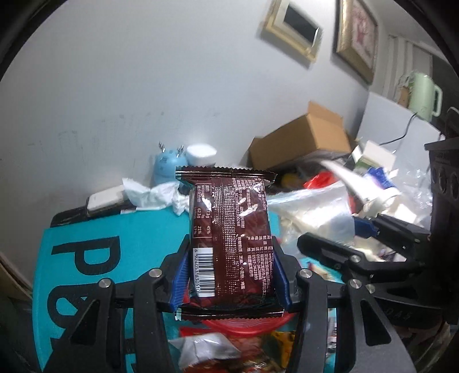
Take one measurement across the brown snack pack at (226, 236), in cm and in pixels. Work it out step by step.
True size ≈ 4.6 cm
Endpoints: (190, 236), (271, 238)
Size in the image = √((271 − 190)² + (238 − 236)²) = 81 px
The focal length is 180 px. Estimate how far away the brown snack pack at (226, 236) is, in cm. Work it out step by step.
Depth = focal length × true size / size in the image = 180 × 4.6 / 81 = 10.2 cm
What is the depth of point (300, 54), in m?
0.404
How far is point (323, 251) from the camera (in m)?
0.106
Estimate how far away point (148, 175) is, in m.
0.419
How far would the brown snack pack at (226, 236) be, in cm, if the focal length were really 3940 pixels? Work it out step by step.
Depth = focal length × true size / size in the image = 3940 × 4.6 / 81 = 223.8 cm
